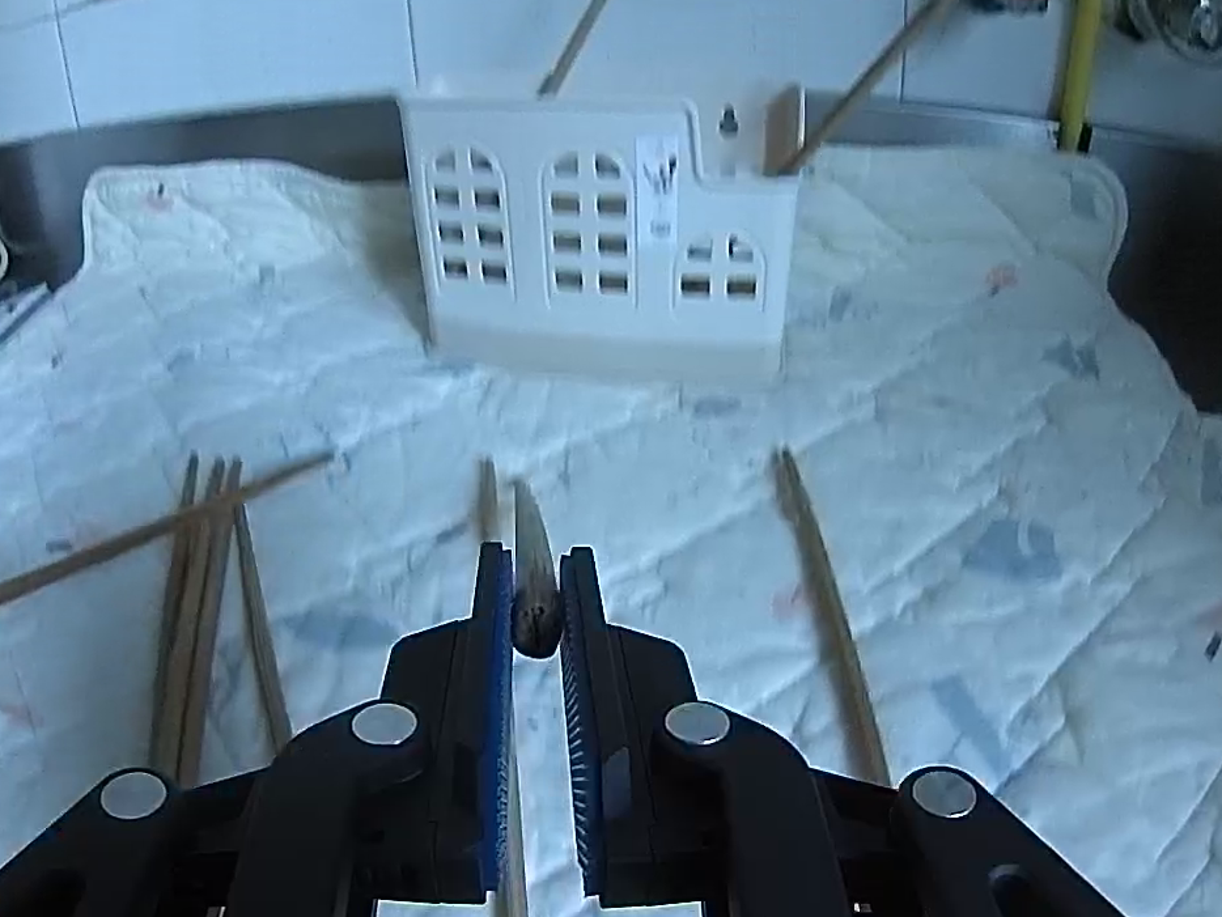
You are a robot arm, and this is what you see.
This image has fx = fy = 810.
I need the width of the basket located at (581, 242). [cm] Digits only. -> 18.5
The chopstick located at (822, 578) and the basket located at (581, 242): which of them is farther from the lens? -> basket
